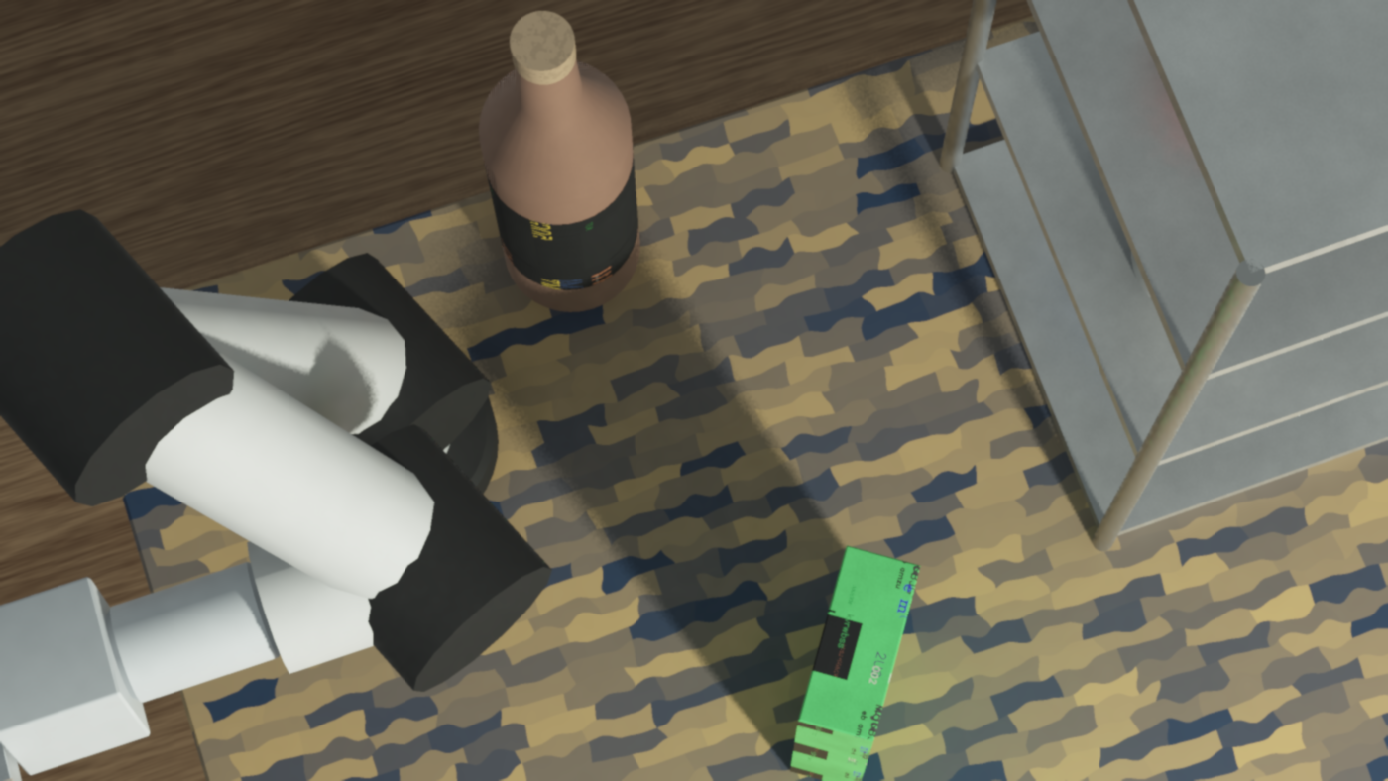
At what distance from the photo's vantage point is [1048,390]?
1.65 m

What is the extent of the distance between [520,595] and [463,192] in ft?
3.71

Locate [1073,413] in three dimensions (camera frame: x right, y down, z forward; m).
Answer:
(0.207, 0.013, 1.649)

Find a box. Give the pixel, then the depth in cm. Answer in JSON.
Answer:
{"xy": [853, 666], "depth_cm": 145.5}

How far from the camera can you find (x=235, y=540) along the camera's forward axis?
64.67 inches

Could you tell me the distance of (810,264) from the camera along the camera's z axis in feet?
5.52

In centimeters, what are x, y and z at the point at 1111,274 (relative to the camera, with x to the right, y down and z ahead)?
(20.8, -5.8, 150.8)

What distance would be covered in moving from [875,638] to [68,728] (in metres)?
0.39

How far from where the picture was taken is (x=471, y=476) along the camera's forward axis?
1.61m

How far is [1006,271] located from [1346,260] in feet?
1.13

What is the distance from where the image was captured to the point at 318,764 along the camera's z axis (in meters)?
1.61

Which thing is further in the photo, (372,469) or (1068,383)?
(1068,383)

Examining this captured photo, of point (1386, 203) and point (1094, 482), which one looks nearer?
point (1386, 203)

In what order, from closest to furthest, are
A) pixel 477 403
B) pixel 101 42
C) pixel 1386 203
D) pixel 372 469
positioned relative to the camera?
pixel 1386 203, pixel 372 469, pixel 477 403, pixel 101 42

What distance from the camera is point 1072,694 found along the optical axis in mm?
1616

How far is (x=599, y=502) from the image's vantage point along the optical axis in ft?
5.40

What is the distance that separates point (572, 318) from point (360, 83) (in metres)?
0.85

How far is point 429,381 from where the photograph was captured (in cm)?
147.5
